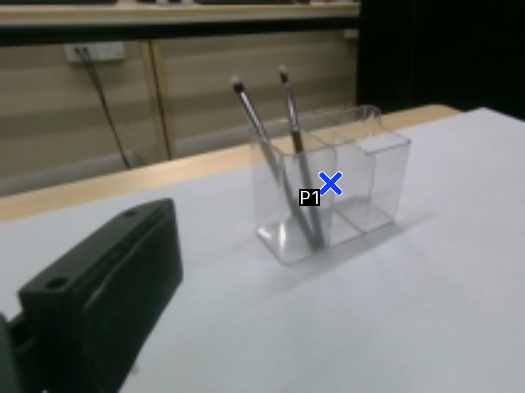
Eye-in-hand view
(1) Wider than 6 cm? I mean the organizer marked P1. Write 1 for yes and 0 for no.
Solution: 1
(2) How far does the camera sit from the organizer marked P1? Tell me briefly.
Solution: The camera is 28.5 cm from the organizer marked P1.
